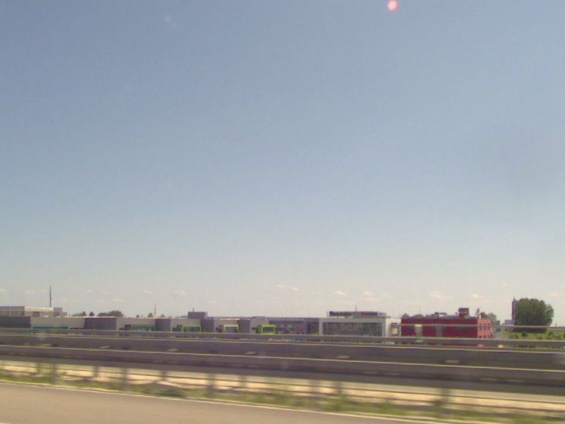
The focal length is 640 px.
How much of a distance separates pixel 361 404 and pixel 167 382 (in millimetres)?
5104

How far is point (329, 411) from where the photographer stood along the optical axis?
10175mm

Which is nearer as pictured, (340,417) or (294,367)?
(340,417)

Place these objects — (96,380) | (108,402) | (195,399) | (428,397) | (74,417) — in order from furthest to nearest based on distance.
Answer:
1. (96,380)
2. (428,397)
3. (195,399)
4. (108,402)
5. (74,417)

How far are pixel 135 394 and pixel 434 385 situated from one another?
5182 mm

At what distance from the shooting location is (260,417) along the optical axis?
856cm

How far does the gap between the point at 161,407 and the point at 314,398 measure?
9.83ft

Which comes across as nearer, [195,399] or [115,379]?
[195,399]

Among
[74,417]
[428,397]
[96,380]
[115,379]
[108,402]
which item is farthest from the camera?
[96,380]

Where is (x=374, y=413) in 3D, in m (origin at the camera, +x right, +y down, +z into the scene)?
(1.45, 3.07, 10.05)

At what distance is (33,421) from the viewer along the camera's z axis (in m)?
8.13

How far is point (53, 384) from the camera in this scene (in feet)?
41.7

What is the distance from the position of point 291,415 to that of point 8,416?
394cm

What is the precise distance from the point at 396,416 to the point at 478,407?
1.57 m

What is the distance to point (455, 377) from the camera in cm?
873

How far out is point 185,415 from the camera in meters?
8.70

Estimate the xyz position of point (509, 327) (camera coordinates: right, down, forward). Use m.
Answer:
(7.36, 3.65, 21.23)

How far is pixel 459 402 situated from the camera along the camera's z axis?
1084 cm

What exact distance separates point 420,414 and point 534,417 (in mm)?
1712

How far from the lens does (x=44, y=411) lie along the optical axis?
29.1 feet

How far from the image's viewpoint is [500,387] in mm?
8423

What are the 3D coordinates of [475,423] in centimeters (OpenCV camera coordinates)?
(275, 291, 915)

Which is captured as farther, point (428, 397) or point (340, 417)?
point (428, 397)
